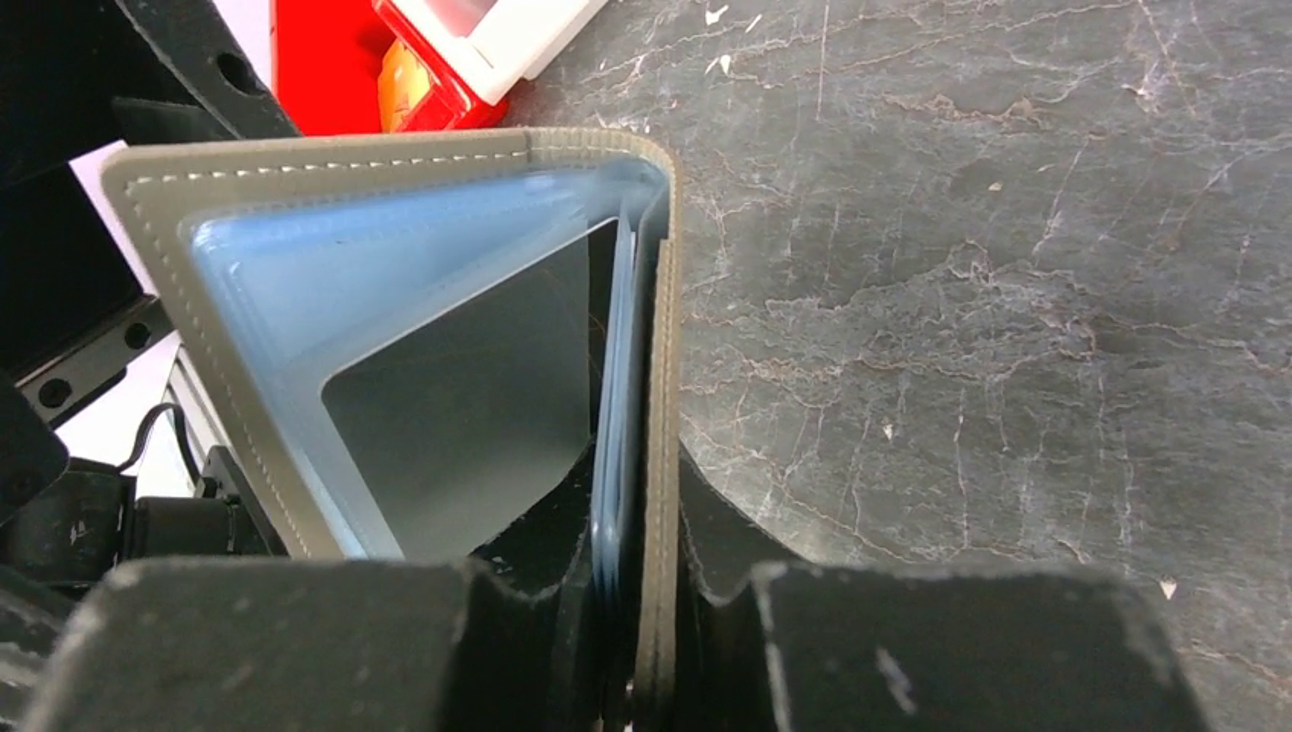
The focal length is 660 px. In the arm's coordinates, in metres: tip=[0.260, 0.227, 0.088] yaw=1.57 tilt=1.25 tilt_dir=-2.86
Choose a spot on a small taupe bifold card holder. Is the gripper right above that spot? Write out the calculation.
Small taupe bifold card holder: pixel (415, 281)
Going straight down, the gripper lands at: (635, 442)
Gap right in the image ≈ 0.011 m (measured in the arm's xy plane; from this camera angle, the point appears left of the landing spot)
Gap up in the image ≈ 0.016 m
Image right, in the arm's axes = (cos(yaw), sin(yaw)) = (cos(1.57), sin(1.57)) = (0.001, 1.000)
Image up, in the arm's axes = (-sin(yaw), cos(yaw)) = (-1.000, 0.001)
Move = gap right · image right + gap up · image up = 0.011 · (0.001, 1.000) + 0.016 · (-1.000, 0.001) = (-0.016, 0.011) m
Target = tip + move = (0.260, 0.227) + (-0.016, 0.011) = (0.244, 0.238) m
Distance to move = √((-0.016)² + 0.011²) = 0.019 m
Lined up (within 0.02 m)? 0.019 < 0.02, so yes
